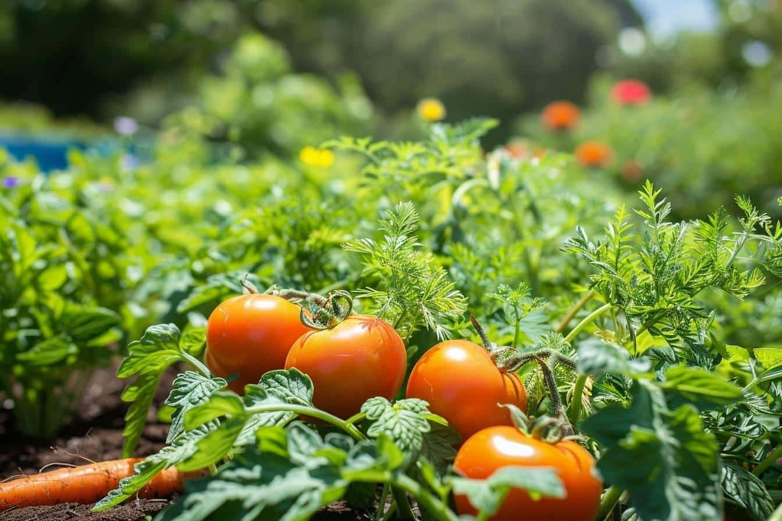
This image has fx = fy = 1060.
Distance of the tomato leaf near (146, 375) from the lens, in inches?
The estimated depth of the tomato leaf near (146, 375) from the camera is 26.0 in.

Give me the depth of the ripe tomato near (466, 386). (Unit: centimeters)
The distance between the lens and the ripe tomato near (466, 386) is 59.3 cm.

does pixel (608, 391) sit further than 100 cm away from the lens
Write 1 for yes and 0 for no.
0

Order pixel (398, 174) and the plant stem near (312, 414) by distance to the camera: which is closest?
In this photo, of pixel (398, 174) and the plant stem near (312, 414), the one closer to the camera is the plant stem near (312, 414).

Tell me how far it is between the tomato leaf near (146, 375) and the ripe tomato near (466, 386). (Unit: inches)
The segment joining the tomato leaf near (146, 375) and the ripe tomato near (466, 386) has a length of 8.1 in.

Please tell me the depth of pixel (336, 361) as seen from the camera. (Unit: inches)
The distance between the lens and pixel (336, 361) is 23.7 in.

